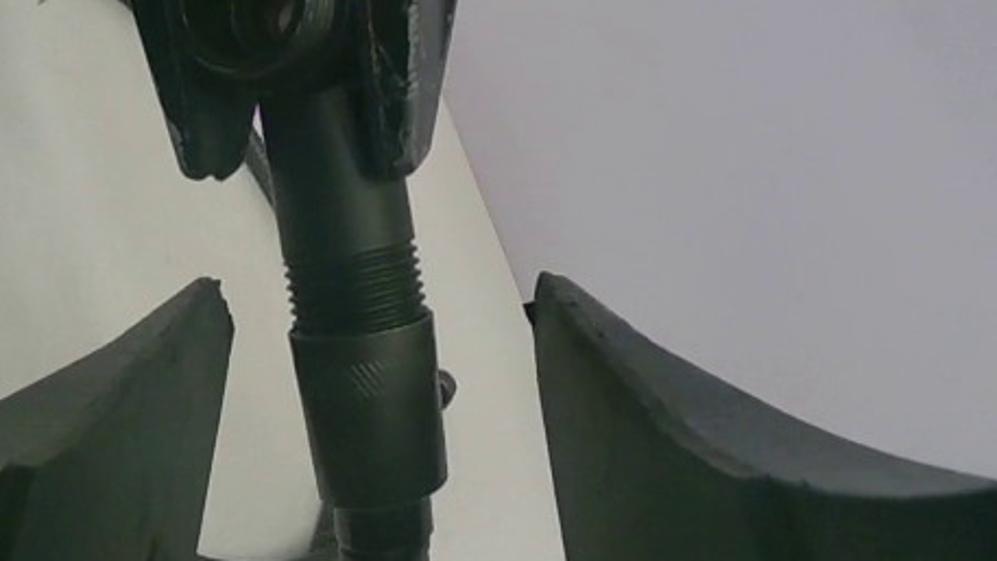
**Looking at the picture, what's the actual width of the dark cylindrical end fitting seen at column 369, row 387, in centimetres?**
2.0 cm

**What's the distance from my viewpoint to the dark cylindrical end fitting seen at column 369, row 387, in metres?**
0.123 m

